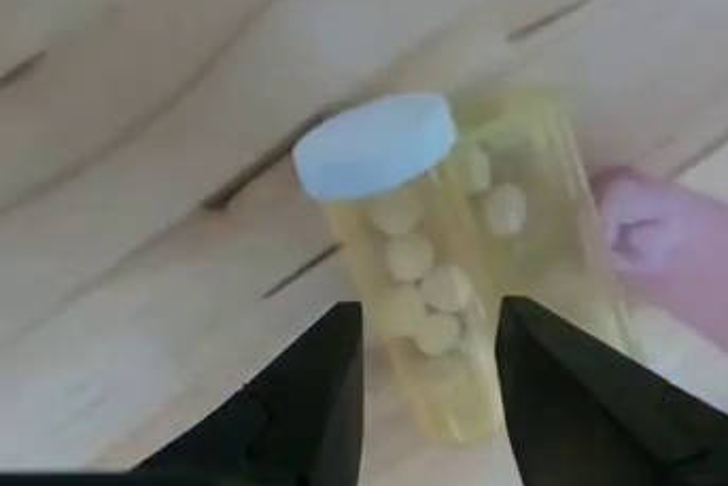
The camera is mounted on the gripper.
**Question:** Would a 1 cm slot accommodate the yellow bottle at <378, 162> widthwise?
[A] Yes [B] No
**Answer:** [B]

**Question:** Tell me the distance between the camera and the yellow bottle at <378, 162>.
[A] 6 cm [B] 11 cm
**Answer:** [B]

